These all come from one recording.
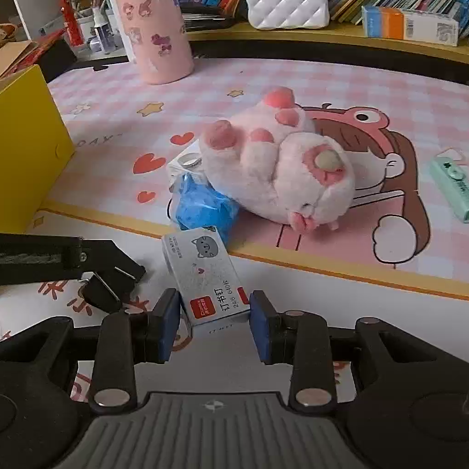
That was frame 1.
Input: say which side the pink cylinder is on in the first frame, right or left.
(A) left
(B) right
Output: A
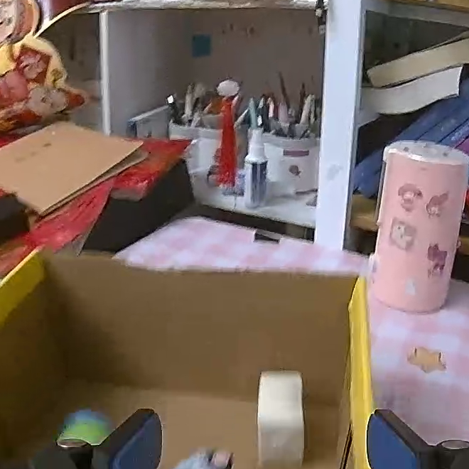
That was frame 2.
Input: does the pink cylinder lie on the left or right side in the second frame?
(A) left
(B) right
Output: B
